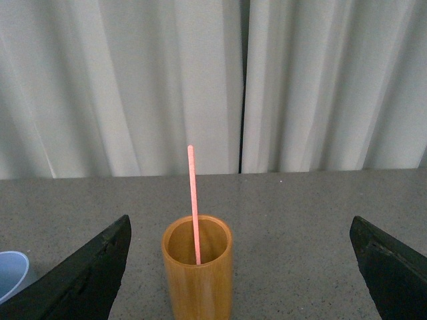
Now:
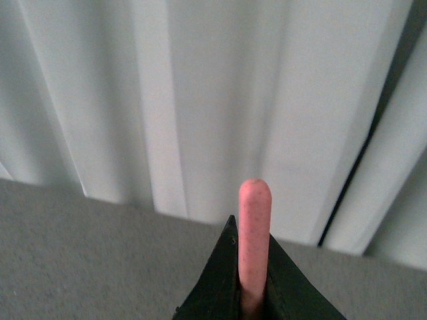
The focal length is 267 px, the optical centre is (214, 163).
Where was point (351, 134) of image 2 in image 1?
[230, 83]
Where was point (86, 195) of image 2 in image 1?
[55, 177]
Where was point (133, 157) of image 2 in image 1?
[90, 136]
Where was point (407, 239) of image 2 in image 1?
[288, 154]
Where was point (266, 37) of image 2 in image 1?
[168, 33]
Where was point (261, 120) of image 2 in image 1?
[178, 88]
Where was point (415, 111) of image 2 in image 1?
[258, 63]
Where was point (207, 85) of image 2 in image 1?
[137, 67]
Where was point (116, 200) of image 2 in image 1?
[81, 175]
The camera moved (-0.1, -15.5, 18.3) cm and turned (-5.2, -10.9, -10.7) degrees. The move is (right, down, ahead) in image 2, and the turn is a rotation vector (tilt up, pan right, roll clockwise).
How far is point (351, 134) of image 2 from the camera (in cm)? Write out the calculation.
Same point in image 1: (230, 83)
Lens distortion: small
Corrected for the turn = (230, 83) rotated by (5.2, 10.9, 10.7) degrees = (302, 62)
Shift in y = 62 − 134 = -72 px
Pixels from centre = 62 − 163 = -101 px
Depth = (focal length × move down − pixels from centre × move ahead) ÷ shift = (267 × (-15.5) − (-101) × 18.3) ÷ (-72) = (-4138.5 − (-1848.3)) ÷ (-72) = -2290.2 ÷ (-72) = 31.8 cm
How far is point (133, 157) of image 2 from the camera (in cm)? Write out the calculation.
Same point in image 1: (90, 136)
Lens distortion: small
Corrected for the turn = (90, 136) rotated by (5.2, 10.9, 10.7) degrees = (154, 97)
Shift in y = 97 − 157 = -60 px
Pixels from centre = 97 − 163 = -66 px
Depth = (focal length × move down − pixels from centre × move ahead) ÷ shift = (267 × (-15.5) − (-66) × 18.3) ÷ (-60) = (-4138.5 − (-1207.8)) ÷ (-60) = -2930.7 ÷ (-60) = 48.8 cm
